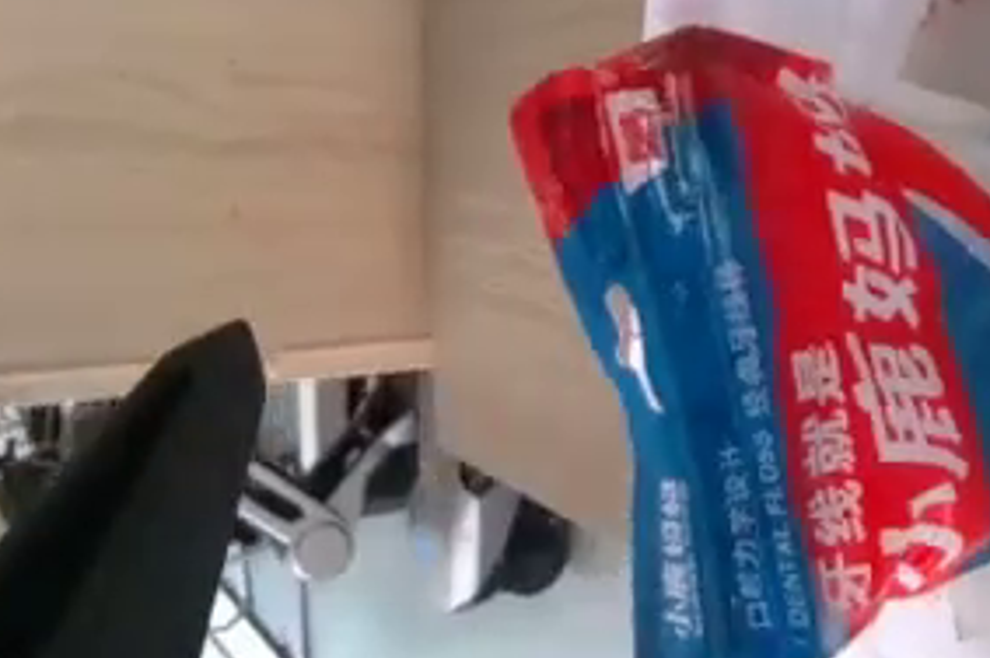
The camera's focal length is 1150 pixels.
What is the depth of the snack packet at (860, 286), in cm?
28.2
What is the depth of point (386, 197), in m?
0.671
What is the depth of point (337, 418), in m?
2.151
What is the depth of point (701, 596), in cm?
25.2
